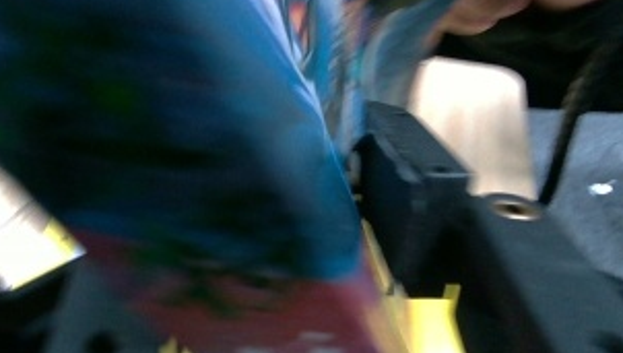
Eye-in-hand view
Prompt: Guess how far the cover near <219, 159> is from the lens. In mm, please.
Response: 47

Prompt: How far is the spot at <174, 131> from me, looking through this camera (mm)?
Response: 43

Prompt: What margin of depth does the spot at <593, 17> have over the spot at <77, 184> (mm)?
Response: 173

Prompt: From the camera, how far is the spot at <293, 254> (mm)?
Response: 57

